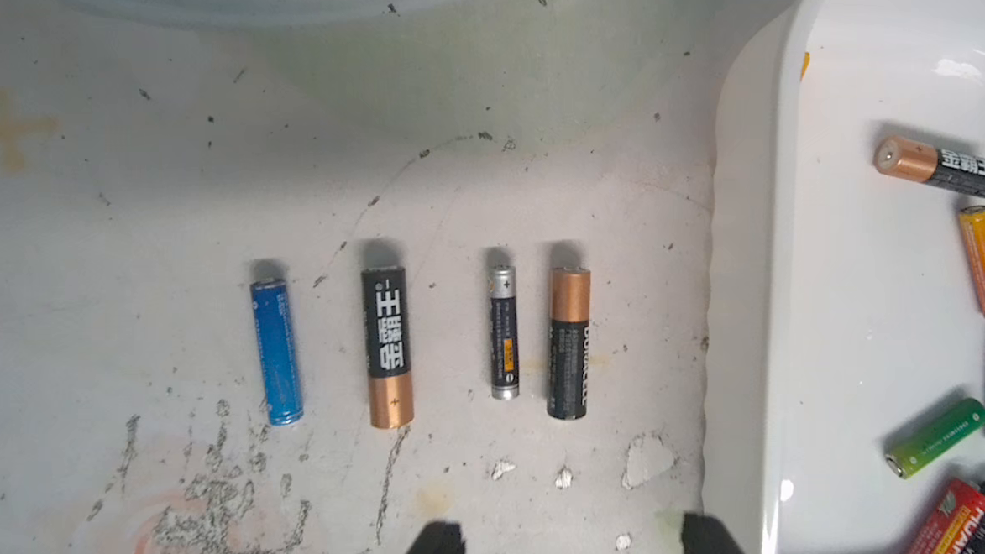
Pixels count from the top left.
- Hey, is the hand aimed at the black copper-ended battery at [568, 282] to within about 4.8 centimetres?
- Yes.
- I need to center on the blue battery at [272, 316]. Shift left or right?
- Left.
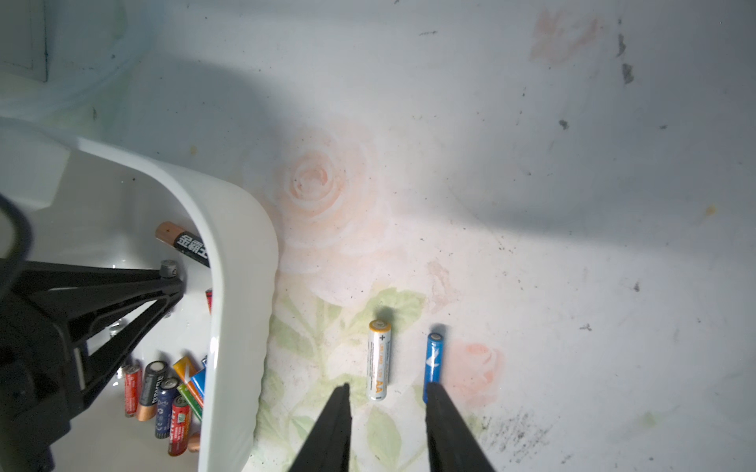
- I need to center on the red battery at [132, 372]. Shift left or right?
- Left.
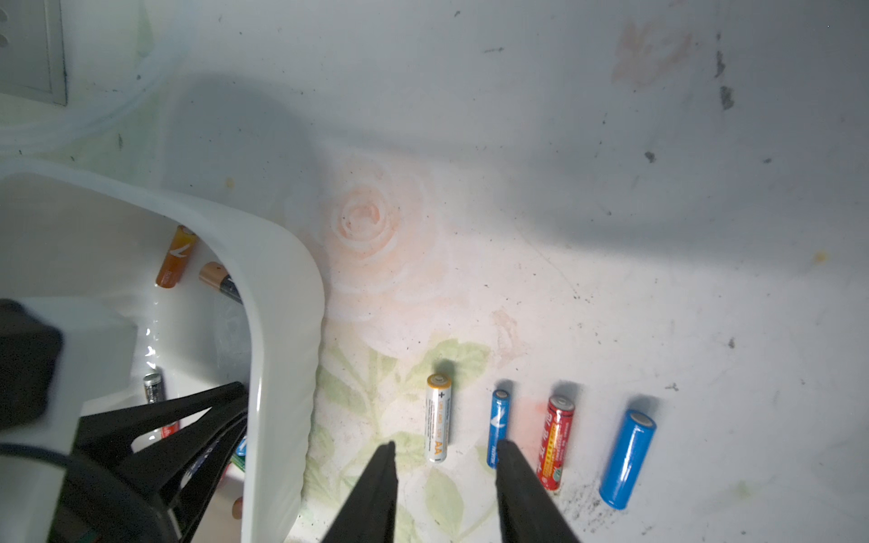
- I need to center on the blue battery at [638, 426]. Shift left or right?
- Right.
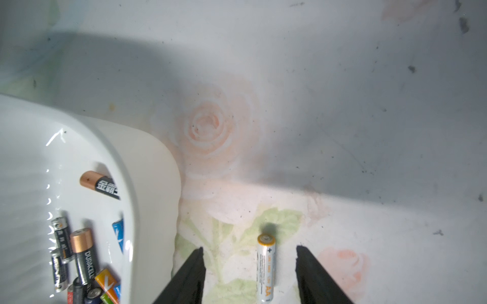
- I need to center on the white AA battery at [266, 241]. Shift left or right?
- Right.
